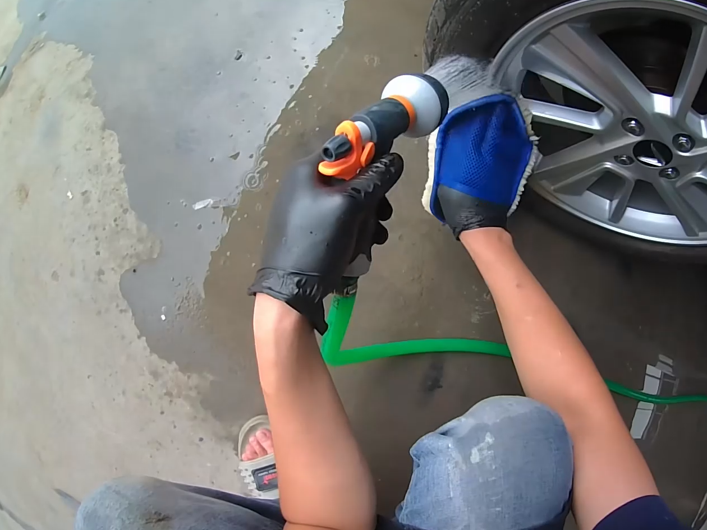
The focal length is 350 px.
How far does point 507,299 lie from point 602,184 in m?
0.292

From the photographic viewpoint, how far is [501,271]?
1.250 feet

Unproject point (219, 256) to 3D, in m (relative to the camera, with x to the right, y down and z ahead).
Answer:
(-0.221, -0.013, 0.535)

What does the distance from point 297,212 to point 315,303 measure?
2.25 inches

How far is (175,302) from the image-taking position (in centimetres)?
52.3

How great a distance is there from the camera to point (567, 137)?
48.5 cm

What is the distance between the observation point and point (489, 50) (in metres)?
0.297

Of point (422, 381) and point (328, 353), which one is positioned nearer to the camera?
point (328, 353)

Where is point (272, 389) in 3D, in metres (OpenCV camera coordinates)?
(-0.060, 0.086, 0.229)

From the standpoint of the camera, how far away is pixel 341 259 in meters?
0.223

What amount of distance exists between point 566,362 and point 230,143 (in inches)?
23.04

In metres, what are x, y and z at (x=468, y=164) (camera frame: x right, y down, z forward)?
(0.141, -0.127, 0.404)

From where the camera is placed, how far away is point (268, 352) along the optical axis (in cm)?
22.1

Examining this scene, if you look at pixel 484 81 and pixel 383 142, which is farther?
pixel 484 81

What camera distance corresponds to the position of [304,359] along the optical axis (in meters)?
0.232

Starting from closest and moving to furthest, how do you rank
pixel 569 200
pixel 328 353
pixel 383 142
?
pixel 383 142 → pixel 328 353 → pixel 569 200

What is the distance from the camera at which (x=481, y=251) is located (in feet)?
1.338

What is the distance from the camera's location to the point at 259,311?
0.222 metres

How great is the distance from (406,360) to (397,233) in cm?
21.6

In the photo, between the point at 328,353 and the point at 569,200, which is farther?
the point at 569,200

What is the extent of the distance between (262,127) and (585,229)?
62.6 cm

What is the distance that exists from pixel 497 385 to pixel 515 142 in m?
0.440

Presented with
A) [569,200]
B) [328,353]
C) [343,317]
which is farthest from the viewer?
[569,200]
